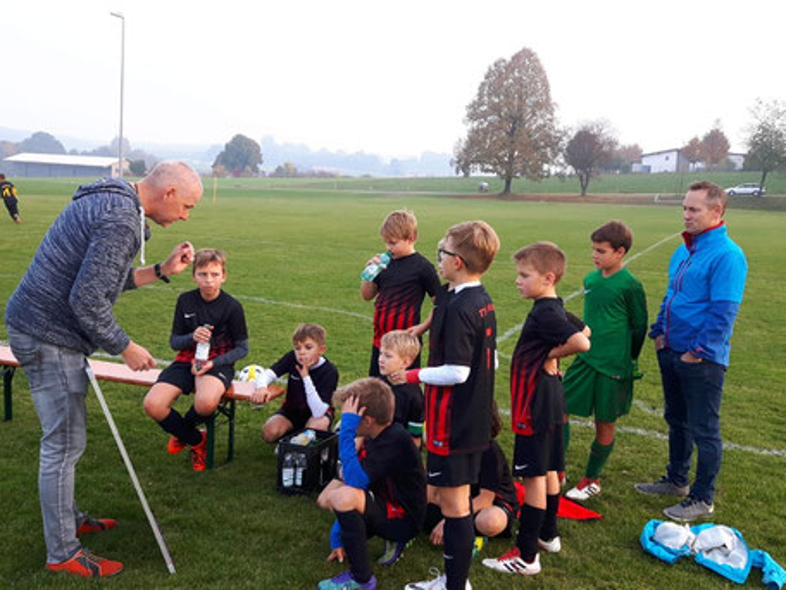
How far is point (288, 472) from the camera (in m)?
4.668
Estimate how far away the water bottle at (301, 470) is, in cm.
462.5
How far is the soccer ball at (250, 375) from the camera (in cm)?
609.8
